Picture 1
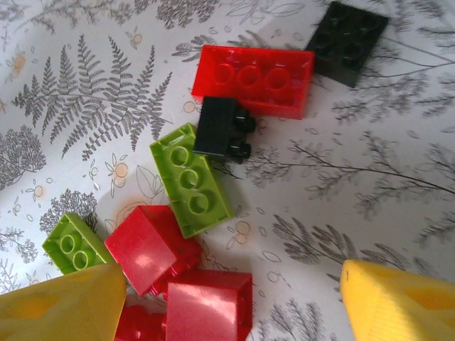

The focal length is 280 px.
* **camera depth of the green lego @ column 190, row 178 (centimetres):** 17.1
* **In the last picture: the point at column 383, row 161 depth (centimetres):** 14.7
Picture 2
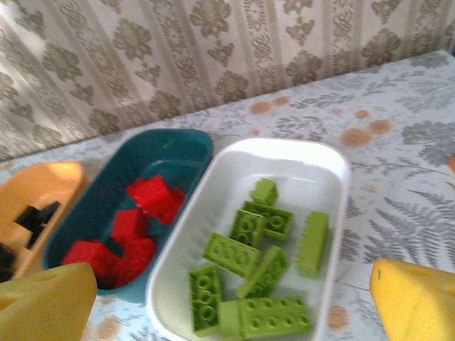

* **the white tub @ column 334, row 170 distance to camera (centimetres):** 32.5
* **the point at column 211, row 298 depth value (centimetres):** 28.2
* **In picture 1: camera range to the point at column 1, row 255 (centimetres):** 22.5
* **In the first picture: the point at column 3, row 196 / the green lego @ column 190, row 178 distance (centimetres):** 18.0
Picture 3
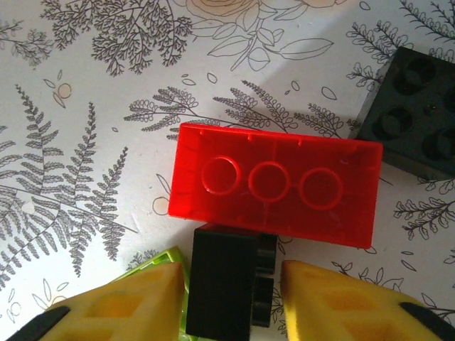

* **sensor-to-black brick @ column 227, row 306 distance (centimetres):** 7.9
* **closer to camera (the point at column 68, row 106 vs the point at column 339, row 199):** point at column 339, row 199
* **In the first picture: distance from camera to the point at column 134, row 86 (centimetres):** 20.3
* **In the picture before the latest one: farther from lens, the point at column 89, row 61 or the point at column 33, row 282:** point at column 89, row 61
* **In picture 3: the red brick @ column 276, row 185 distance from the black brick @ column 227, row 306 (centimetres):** 3.9
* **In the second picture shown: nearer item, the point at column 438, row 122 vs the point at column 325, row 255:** point at column 325, row 255
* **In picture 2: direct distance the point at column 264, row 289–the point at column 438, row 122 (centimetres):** 33.7
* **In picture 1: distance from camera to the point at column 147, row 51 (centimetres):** 20.3
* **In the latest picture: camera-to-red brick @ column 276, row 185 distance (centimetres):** 8.9
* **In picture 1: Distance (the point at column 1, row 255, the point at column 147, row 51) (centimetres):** 20.4
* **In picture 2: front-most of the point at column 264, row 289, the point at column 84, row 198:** point at column 264, row 289
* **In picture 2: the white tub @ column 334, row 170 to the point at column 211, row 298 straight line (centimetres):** 19.7
